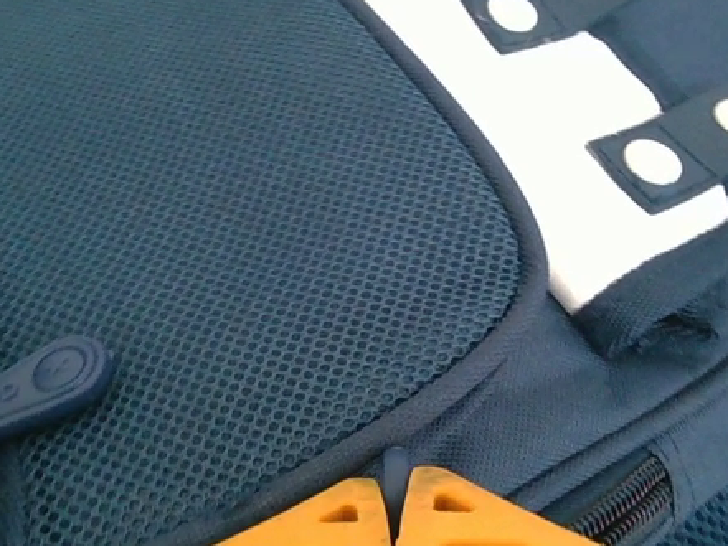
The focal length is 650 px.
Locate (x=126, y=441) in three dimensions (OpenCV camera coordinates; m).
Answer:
(-0.036, 0.026, 0.099)

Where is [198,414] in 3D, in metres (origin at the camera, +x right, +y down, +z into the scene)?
(-0.026, 0.022, 0.102)

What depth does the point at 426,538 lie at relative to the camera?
0.234 feet

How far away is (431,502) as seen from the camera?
3.19 inches

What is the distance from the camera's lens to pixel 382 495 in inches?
3.29

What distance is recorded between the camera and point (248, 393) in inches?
4.10

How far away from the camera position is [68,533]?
9.2 centimetres

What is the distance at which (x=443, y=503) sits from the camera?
82mm

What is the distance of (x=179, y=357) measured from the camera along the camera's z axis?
0.348 feet

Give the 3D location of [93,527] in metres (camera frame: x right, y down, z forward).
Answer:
(-0.039, 0.036, 0.093)

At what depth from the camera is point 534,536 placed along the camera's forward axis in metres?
0.071

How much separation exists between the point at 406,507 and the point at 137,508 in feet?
0.139

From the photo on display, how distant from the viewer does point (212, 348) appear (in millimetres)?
106
